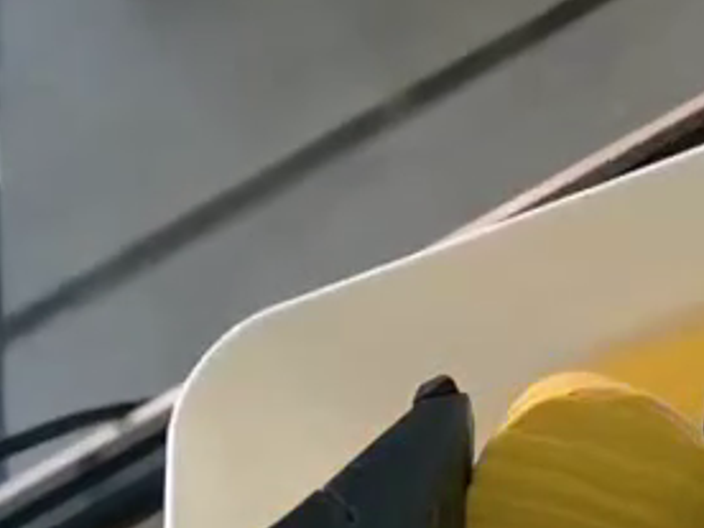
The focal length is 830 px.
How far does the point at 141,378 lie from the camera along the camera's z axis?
1550mm

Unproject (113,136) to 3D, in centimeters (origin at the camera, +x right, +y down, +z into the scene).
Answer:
(-53.0, -29.0, 202.6)

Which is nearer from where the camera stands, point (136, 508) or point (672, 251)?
point (672, 251)

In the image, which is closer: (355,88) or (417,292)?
(417,292)

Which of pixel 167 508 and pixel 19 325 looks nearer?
pixel 167 508

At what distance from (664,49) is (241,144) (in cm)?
88.7

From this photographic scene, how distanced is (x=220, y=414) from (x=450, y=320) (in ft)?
0.173

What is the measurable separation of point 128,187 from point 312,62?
47.5cm

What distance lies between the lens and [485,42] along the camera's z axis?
65.73 inches

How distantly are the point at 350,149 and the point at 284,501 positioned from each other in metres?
1.499

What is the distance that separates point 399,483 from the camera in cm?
7.6

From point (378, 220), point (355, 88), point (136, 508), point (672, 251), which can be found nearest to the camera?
point (672, 251)

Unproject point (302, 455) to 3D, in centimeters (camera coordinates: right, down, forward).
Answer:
(-1.1, 4.4, 19.3)

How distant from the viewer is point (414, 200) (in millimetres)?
1511

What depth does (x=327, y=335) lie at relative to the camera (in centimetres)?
18.2

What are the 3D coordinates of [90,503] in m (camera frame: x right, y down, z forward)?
(-0.078, 0.073, 0.269)

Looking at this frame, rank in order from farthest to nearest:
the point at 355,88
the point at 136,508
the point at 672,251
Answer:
the point at 355,88
the point at 136,508
the point at 672,251

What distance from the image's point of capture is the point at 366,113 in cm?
170.2

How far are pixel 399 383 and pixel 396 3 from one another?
5.841ft

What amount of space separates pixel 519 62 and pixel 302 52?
1.763ft

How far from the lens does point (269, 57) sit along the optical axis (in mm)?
1949

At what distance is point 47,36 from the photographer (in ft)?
7.926

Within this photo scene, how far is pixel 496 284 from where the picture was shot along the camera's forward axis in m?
0.176
